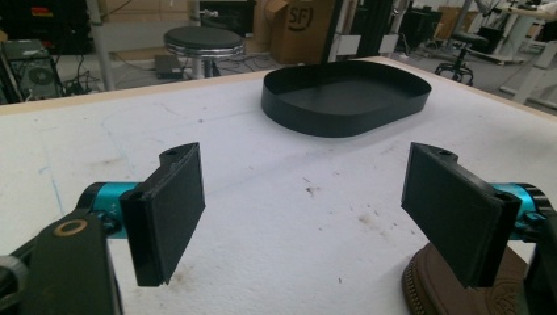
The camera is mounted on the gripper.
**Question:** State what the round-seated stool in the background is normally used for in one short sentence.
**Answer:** It is normally used for sitting on.

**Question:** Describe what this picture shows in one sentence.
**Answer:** Two black gripper fingers with teal parts reach over a scuffed white tabletop holding a black oval tray and a dark brown textured object, with a stool, a cardboard box and other equipment in the room behind.

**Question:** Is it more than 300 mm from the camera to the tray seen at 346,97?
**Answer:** yes

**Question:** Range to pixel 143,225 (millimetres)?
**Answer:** 67 mm

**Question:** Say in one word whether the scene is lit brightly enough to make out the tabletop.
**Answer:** Yes

